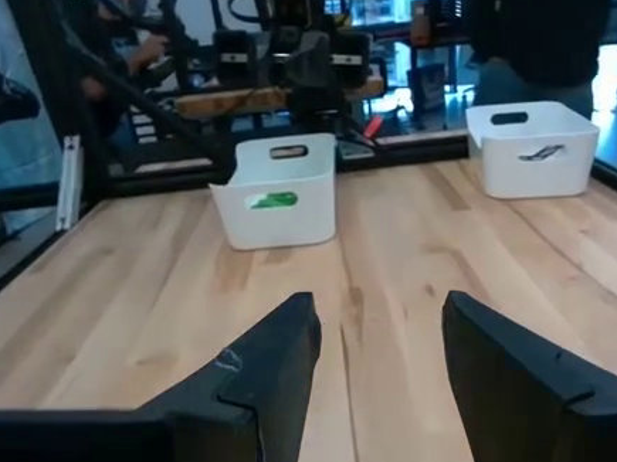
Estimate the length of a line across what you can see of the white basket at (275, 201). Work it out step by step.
Actual size ≈ 13.0 cm
Opposite edges: (214, 197), (334, 187)
Size in pixels = sqrt((334 - 214)^2 + (197 - 187)^2) = 120 px
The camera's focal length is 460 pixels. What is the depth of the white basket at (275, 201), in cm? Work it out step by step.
Depth = focal length * actual size / size in pixels = 460 * 13.0 / 120 = 49.8 cm
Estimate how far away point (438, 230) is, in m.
0.528
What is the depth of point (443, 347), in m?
0.347
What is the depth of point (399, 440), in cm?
27.6
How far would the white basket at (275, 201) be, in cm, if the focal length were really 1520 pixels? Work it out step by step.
Depth = focal length * actual size / size in pixels = 1520 * 13.0 / 120 = 164.7 cm
